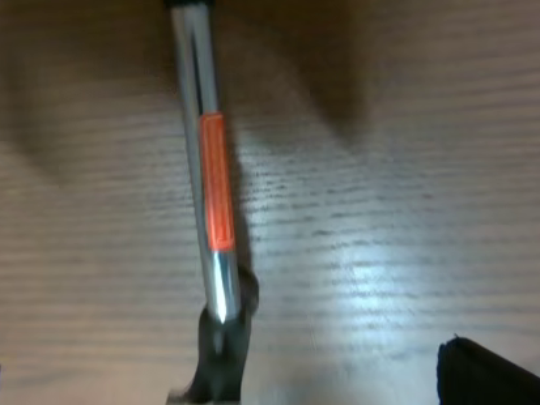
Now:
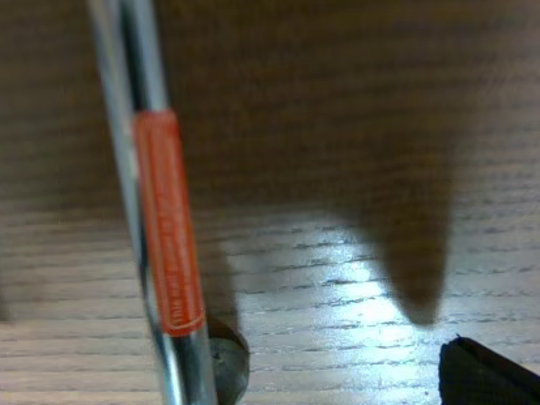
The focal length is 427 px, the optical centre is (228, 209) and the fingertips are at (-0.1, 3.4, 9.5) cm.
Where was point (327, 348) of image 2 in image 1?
[315, 283]
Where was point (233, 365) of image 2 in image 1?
[248, 292]
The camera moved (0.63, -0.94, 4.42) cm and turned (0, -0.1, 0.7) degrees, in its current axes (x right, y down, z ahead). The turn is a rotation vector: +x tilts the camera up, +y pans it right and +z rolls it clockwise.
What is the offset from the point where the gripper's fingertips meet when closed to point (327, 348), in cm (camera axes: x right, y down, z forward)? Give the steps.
Same point in image 1: (315, 283)
Lens distortion: small
Without the rotation = (315, 283) rotated by (0, 0.1, -0.7) degrees = (317, 282)
Parallax in y = 282 − 348 = -66 px
Pixels from centre = 282 − 209 = 73 px
Depth = (focal length × move down − pixels from centre × move ahead) / parallax = (427 × (-0.94) − 73 × 4.42) / (-66) = (-401.38 − 322.66) / (-66) = -724.04 / (-66) = 11.0 cm
Right of the camera = (x − centre x) × depth / focal length = (327 − 228) × 11.0 / 427 = 2.6 cm
Down from the camera = (y − centre y) × depth / focal length = (348 − 209) × 11.0 / 427 = 3.6 cm
From the fingertips = (right, down, depth) − fingertips = (2.6, 3.6, 11.0) − (-0.1, 3.4, 9.5) = (2.7, 0.2, 1.5) cm
If I closed now, would that point be between the fingertips? maybe
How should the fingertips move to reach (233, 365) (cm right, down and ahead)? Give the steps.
Same point in image 1: (248, 292)
Lens distortion: small
Without the rotation = (248, 292) rotated by (0, 0.1, -0.7) degrees = (250, 292)
Parallax in y = 292 − 365 = -73 px
Pixels from centre = 292 − 209 = 83 px
Depth = (focal length × move down − pixels from centre × move ahead) / parallax = (427 × (-0.94) − 83 × 4.42) / (-73) = (-401.38 − 366.86) / (-73) = -768.24 / (-73) = 10.5 cm
Right of the camera = (x − centre x) × depth / focal length = (233 − 228) × 10.5 / 427 = 0.1 cm
Down from the camera = (y − centre y) × depth / focal length = (365 − 209) × 10.5 / 427 = 3.8 cm
From the fingertips = (right, down, depth) − fingertips = (0.1, 3.8, 10.5) − (-0.1, 3.4, 9.5) = (0.2, 0.4, 1.0) cm
If I closed now, would that point be between the fingertips? maybe
